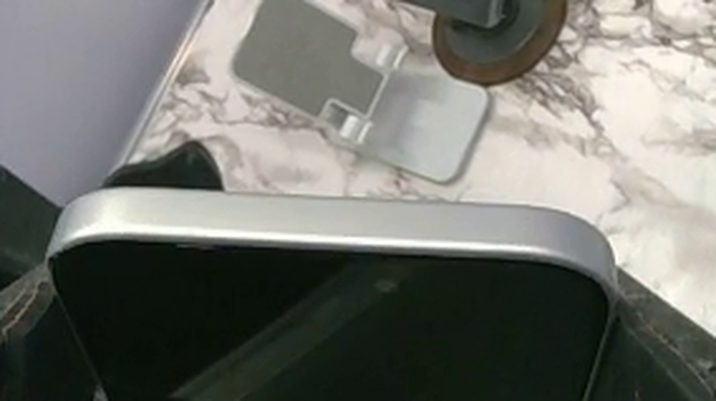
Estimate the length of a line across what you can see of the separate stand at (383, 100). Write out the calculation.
Actual size ≈ 15.4 cm
Endpoints: (248, 33), (472, 145)
Size in pixels = √((472 − 248)² + (145 − 33)²) = 250 px
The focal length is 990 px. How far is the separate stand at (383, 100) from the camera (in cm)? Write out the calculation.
Distance = focal length × actual size / size in pixels = 990 × 15.4 / 250 = 61.0 cm
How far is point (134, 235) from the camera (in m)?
0.115
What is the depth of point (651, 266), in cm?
53.2
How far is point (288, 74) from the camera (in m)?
0.596
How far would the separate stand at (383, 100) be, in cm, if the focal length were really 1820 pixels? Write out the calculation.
Distance = focal length × actual size / size in pixels = 1820 × 15.4 / 250 = 112.1 cm
